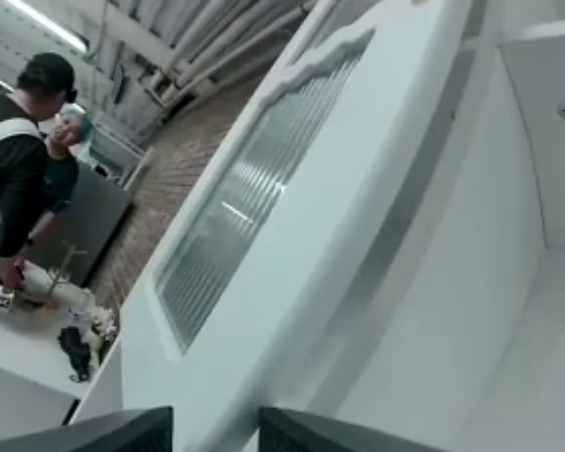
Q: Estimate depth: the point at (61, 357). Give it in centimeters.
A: 97.7 centimeters
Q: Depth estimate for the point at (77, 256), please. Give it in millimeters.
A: 2061 millimeters
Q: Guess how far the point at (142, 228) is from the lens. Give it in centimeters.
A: 182.0 centimeters
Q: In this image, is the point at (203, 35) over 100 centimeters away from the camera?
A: yes
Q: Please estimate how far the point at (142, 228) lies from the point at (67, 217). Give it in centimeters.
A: 77.4 centimeters
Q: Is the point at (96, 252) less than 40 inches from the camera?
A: no
